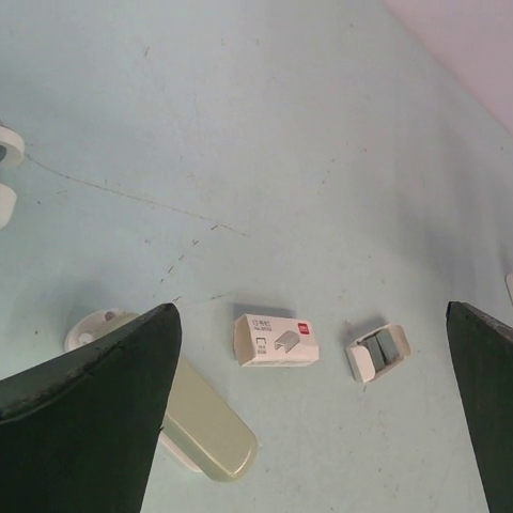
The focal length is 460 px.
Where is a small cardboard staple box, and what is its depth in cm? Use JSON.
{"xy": [276, 342], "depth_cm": 29.2}
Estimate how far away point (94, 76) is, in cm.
27.6
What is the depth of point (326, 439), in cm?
32.8
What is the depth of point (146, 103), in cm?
29.8
